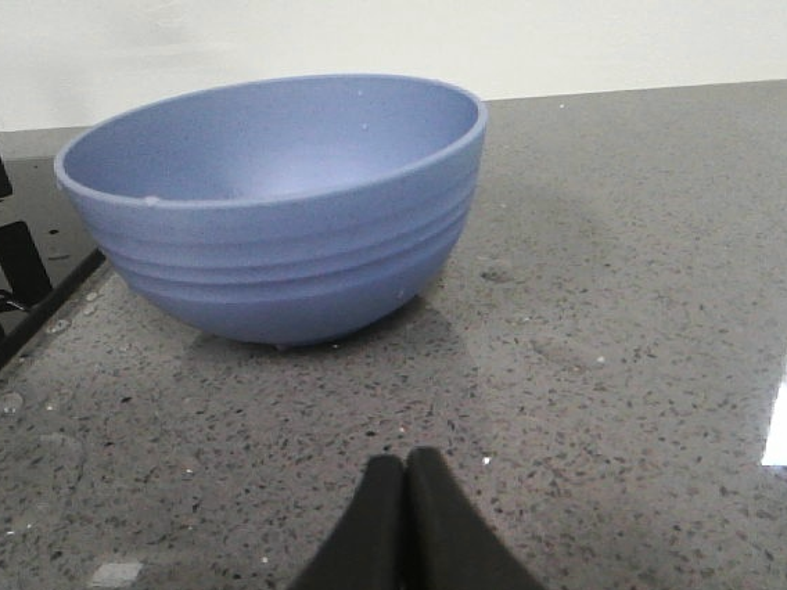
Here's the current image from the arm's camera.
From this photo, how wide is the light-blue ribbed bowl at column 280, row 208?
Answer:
It's about 12.1 centimeters across.
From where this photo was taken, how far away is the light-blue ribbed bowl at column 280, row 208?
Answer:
Approximately 17.8 centimeters.
